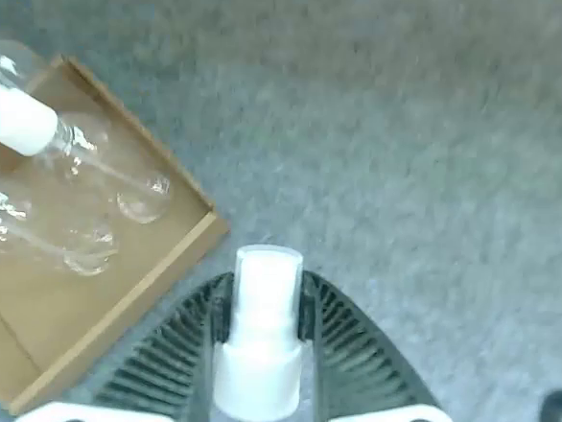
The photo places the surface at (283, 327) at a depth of 0.113 m.
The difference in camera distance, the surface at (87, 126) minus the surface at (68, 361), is 0.061 m.
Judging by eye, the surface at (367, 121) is 0.282 m from the camera.
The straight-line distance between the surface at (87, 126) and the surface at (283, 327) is 0.240 m.
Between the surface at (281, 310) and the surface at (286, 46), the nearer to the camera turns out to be the surface at (281, 310).
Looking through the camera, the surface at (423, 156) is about 0.272 m away.
